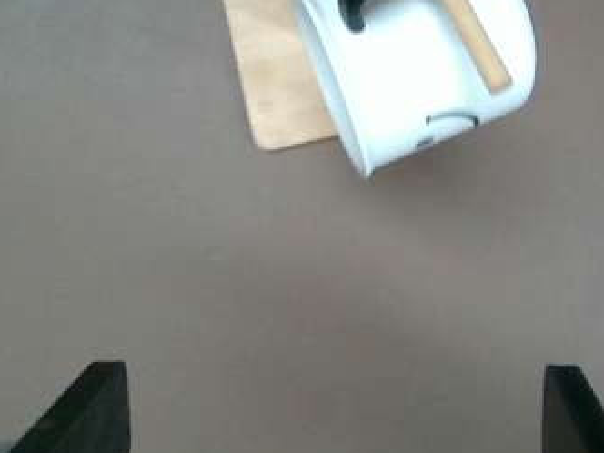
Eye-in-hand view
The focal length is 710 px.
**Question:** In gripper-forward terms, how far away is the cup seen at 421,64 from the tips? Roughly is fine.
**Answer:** Approximately 5 inches

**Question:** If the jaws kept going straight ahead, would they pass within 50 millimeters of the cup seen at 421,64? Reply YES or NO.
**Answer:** NO

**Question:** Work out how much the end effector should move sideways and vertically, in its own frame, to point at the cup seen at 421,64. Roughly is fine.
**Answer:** 1 inch to the right, 3 inches up

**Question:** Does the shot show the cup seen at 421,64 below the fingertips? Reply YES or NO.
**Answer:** NO

